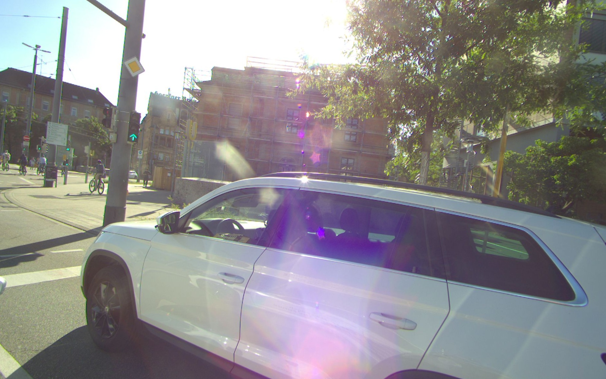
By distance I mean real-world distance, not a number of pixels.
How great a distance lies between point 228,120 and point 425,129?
102ft

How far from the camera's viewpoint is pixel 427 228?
1.75 metres

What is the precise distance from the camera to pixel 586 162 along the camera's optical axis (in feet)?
54.3

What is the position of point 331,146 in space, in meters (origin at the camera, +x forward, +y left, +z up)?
(32.99, -2.94, 4.25)

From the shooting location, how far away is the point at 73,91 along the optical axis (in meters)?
77.7

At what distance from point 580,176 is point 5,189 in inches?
1174

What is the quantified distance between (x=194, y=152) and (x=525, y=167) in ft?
74.9

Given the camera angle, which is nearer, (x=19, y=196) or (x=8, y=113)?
(x=19, y=196)

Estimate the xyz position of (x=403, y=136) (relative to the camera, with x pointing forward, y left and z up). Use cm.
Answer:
(567, -178, 91)

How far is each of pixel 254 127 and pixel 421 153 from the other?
29861 mm

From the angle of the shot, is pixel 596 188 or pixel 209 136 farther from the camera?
pixel 209 136

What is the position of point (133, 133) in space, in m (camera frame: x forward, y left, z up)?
(8.80, 4.63, 1.46)

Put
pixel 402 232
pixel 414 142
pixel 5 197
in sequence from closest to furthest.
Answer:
1. pixel 402 232
2. pixel 414 142
3. pixel 5 197

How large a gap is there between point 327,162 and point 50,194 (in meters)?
23.2

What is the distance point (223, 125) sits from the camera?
33360 mm

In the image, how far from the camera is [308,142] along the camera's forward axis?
106 ft

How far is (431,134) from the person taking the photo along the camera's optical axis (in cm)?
460

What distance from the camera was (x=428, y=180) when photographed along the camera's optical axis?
15.2ft

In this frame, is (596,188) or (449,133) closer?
(449,133)

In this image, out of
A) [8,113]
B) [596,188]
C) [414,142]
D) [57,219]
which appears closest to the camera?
[414,142]

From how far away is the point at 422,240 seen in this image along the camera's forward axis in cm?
177

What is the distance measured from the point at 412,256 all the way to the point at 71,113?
93.1m

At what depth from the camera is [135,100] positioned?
9.05m
